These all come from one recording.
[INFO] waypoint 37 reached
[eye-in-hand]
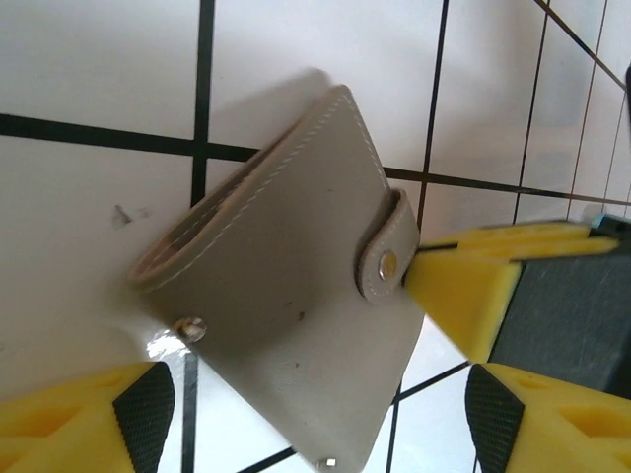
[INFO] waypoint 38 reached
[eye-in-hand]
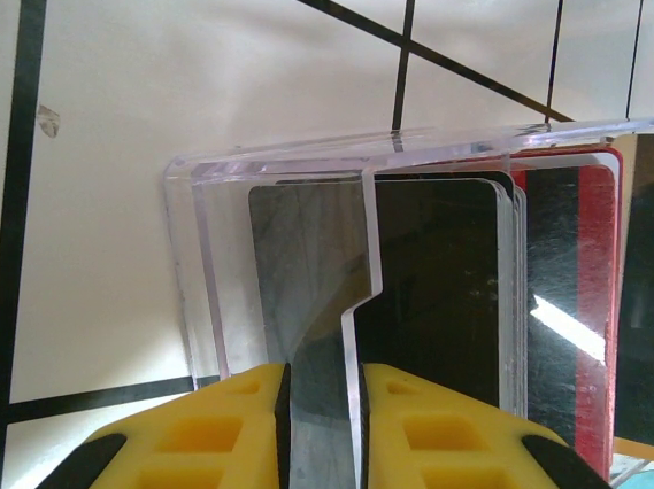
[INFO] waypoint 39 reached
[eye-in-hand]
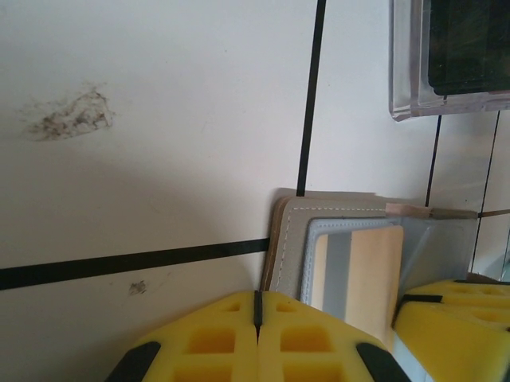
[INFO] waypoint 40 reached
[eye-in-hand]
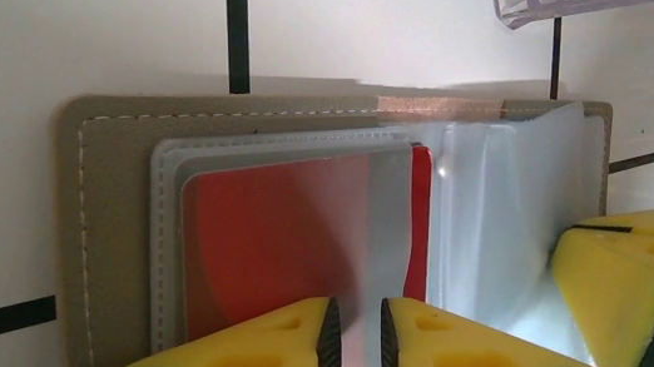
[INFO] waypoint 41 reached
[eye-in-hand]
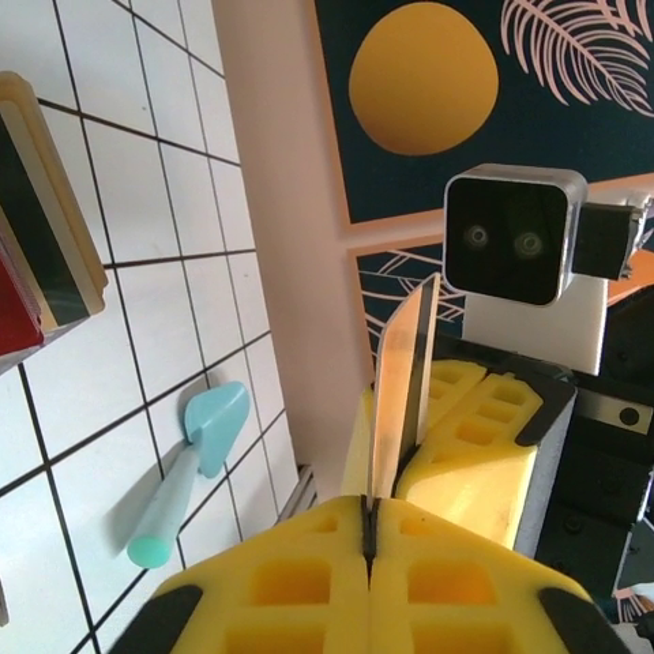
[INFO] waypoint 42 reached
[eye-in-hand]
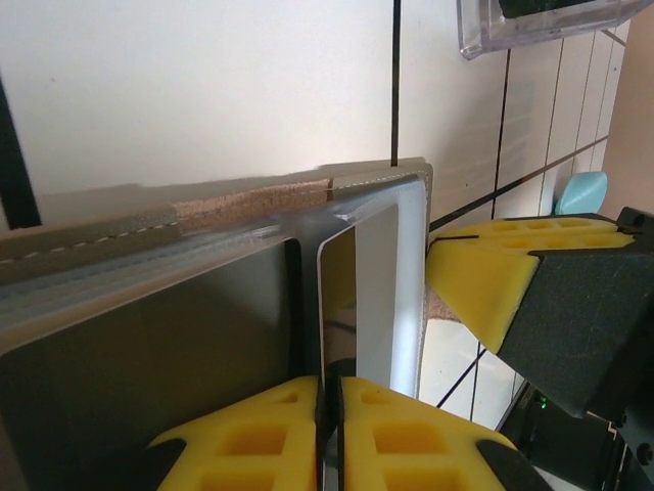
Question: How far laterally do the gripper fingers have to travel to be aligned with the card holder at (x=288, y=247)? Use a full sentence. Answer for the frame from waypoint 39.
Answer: Compared with the fingertips, the card holder at (x=288, y=247) sits off to the side by 9 millimeters right.

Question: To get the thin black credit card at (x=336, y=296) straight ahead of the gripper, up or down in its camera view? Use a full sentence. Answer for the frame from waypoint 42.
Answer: Going by the hand-eye camera, the hand must shift toward the thin black credit card at (x=336, y=296) up.

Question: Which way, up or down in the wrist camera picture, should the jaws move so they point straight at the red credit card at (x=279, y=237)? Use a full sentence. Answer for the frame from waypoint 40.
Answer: From the wrist cam's viewpoint, getting the tool on the red credit card at (x=279, y=237) means going up.

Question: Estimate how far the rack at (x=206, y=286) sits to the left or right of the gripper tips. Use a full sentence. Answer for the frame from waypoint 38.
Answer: I need to move sideways to line up with the rack at (x=206, y=286), and the move is 27 millimeters left.

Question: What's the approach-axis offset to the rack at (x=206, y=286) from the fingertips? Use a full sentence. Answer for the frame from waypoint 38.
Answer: For the fingertips to be even with the rack at (x=206, y=286), the arm must advance 20 millimeters.

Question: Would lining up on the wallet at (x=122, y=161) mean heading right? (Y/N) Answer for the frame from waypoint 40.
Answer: N

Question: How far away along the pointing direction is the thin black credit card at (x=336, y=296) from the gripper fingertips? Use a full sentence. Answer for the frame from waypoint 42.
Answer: Counting only the direction the gripper points, the thin black credit card at (x=336, y=296) is ahead of the jaw tips by 12 millimeters.

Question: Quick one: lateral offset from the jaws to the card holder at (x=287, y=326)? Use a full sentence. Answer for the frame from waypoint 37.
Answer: Seen from the wrist camera, the card holder at (x=287, y=326) is offset from the fingertips by 8 millimeters left.

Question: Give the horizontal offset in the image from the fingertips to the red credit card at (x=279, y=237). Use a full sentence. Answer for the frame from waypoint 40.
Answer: With respect to the gripper tips, the lateral displacement of the red credit card at (x=279, y=237) is 14 millimeters left.

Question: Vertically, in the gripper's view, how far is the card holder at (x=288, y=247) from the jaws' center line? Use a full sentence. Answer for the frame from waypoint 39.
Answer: Measured in the wrist cam image, the card holder at (x=288, y=247)'s vertical distance from the end effector's aim line is 15 millimeters up.

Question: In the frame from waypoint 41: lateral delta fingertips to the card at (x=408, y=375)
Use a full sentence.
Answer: To be in line with the card at (x=408, y=375), the fingertips should slide 8 millimeters right.

